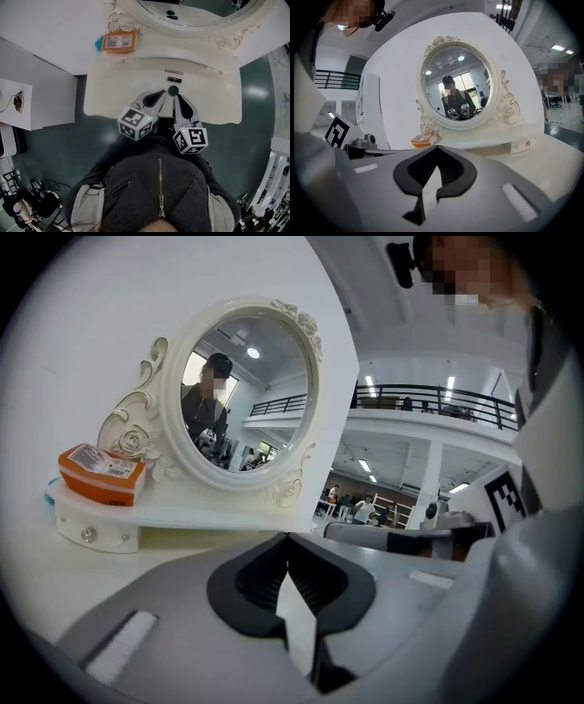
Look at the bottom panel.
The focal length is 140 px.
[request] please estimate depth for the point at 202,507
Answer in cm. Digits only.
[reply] 33
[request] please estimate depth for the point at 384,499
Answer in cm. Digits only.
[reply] 420
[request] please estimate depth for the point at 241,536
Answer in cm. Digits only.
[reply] 40
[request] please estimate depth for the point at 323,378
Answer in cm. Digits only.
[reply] 54
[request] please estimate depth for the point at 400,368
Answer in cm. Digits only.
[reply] 276
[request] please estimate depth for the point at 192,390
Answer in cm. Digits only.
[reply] 27
